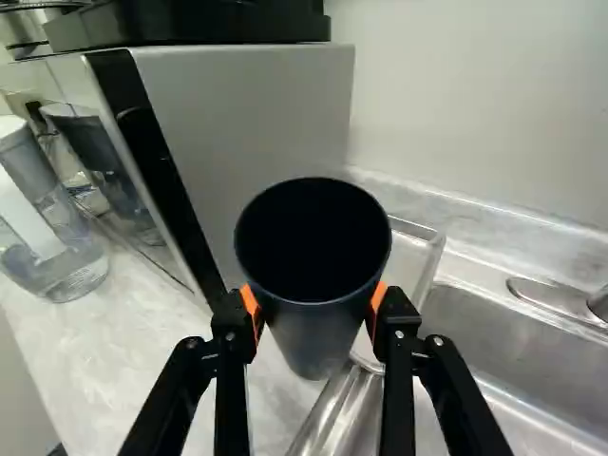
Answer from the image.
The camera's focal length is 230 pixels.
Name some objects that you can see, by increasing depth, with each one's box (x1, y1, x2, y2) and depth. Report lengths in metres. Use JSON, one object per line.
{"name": "silver microwave", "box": [0, 43, 354, 306], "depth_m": 0.195}
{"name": "stainless steel sink", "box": [287, 255, 608, 456], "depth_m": 0.366}
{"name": "metal tray", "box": [351, 216, 446, 374], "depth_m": 0.451}

